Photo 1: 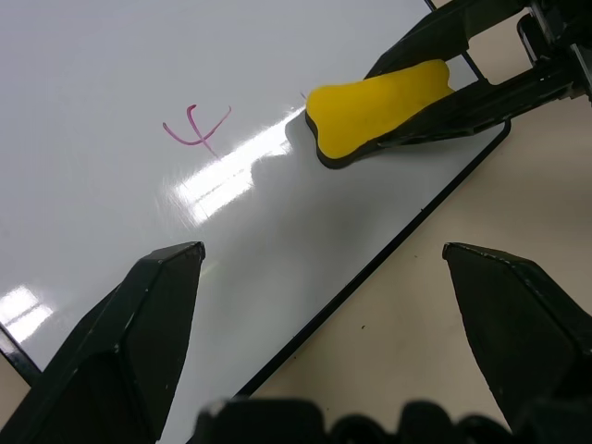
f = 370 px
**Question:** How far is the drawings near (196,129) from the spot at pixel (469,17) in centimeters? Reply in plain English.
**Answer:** Looks like 12.7 cm.

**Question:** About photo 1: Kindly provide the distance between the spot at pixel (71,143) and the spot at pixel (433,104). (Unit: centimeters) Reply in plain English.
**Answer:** About 14.9 cm, straight-line.

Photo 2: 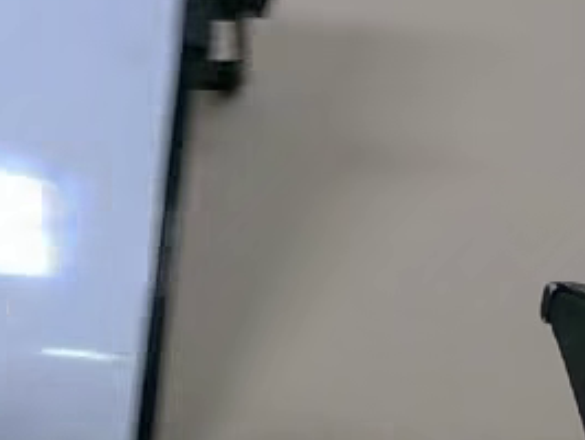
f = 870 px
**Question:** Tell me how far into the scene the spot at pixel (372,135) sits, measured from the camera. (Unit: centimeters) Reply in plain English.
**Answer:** Roughly 28.9 cm from the viewpoint.

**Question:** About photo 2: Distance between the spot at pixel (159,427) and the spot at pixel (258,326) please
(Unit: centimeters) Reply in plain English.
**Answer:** Around 4.2 cm, point to point.

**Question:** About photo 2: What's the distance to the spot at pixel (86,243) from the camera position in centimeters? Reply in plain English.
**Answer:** It's 20.1 cm away.

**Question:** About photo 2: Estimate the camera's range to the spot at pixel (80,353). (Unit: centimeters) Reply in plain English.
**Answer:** Around 19.6 cm.

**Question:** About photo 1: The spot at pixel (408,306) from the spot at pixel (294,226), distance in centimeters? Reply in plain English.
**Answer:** Somewhere around 6.6 cm.

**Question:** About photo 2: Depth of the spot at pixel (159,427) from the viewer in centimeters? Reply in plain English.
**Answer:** Close to 20.1 cm.

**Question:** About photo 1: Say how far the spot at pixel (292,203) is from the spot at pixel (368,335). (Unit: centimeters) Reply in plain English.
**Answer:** Around 7.0 cm.

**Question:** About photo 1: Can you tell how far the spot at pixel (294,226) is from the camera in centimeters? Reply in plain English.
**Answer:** Its depth is about 16.9 cm.

